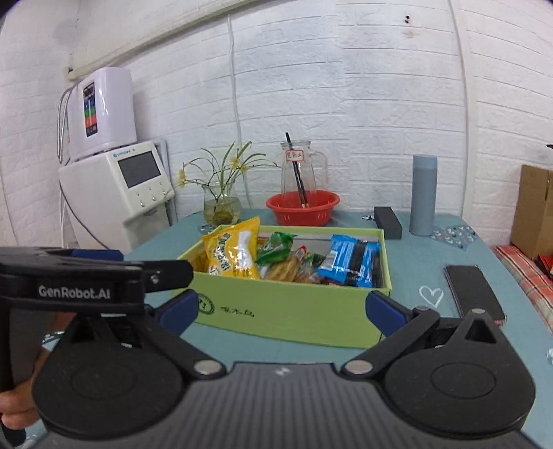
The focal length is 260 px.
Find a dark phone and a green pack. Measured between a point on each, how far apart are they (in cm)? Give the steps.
Dark phone: at (472, 294), depth ~ 31.6 cm
Green pack: at (277, 245), depth ~ 34.3 cm
Gap across the image ~ 31.5 cm
Depth gap = 34.3 - 31.6 = 2.7 cm
Distance = sqrt(gap across the image**2 + depth gap**2) = sqrt(31.5**2 + 2.7**2) = 31.6 cm
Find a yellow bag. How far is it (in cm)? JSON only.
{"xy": [235, 252], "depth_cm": 33.2}
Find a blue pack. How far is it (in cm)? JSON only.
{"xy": [353, 263], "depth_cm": 31.6}
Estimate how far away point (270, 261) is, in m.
0.344
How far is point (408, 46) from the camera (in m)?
0.537
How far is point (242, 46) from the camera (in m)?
0.638
